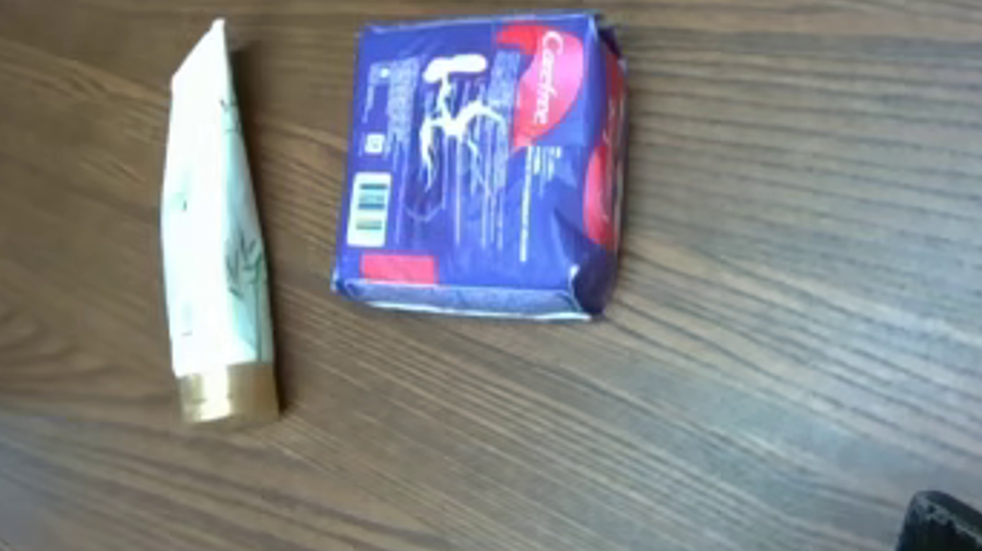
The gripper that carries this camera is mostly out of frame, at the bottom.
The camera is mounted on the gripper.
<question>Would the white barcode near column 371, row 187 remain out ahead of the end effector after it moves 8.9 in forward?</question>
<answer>Yes</answer>
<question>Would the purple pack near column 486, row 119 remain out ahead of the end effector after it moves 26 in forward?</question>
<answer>No</answer>
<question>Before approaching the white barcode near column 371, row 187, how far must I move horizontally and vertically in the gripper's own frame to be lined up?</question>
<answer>It's 32 mm to the left and 100 mm down.</answer>
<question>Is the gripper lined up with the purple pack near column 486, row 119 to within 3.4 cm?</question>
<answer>No</answer>
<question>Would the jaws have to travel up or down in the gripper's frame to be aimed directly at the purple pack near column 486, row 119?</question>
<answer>In gripper coordinates, pointing straight at the purple pack near column 486, row 119 requires the gripper to move down.</answer>
